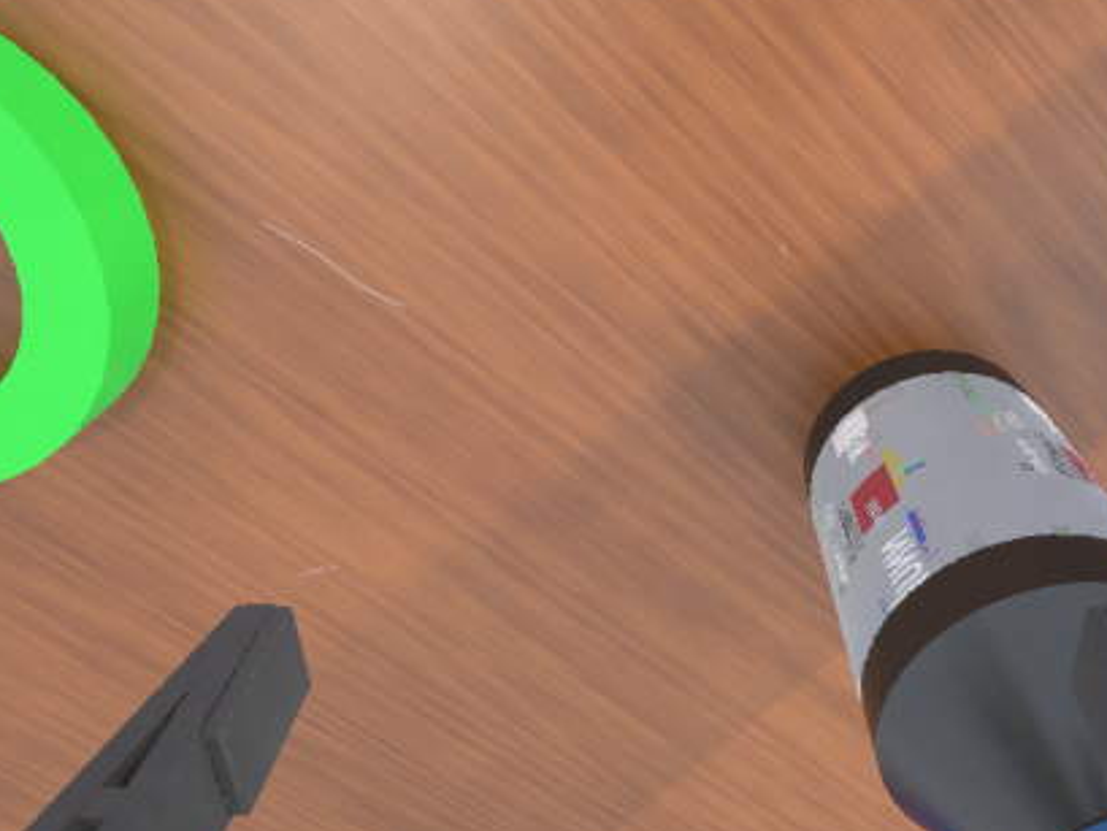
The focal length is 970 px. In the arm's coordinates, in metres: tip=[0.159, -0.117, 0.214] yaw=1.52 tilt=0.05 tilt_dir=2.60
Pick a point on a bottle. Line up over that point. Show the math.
Bottle: pixel (986, 656)
Going straight down, the gripper lands at: (676, 274)
Error right in the image ≈ 0.049 m
Error up in the image ≈ -0.031 m
Image right, in the arm's axes = (cos(yaw), sin(yaw)) = (cos(1.52), sin(1.52)) = (0.051, 0.999)
Image up, in the arm's axes = (-sin(yaw), cos(yaw)) = (-0.999, 0.051)
Move = error right × image right + error up × image up = 0.049 × (0.051, 0.999) + (-0.031) × (-0.999, 0.051) = (0.033, 0.047) m
Goal = tip + move = (0.159, -0.117) + (0.033, 0.047) = (0.192, -0.070) m
Length of the move = √(0.033² + 0.047²) = 0.057 m
Already lined up (within 0.02 m)? 0.057 ≥ 0.02, so no
